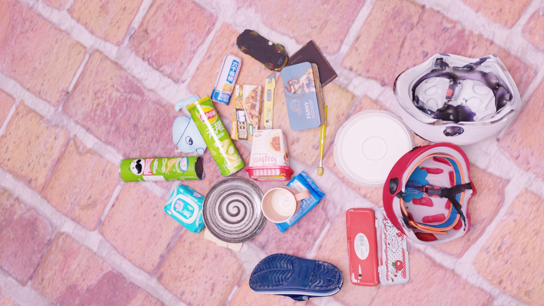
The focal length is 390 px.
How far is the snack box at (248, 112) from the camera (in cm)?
107.7
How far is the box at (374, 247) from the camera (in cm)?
99.7
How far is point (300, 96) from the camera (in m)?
0.98
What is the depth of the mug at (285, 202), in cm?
96.0
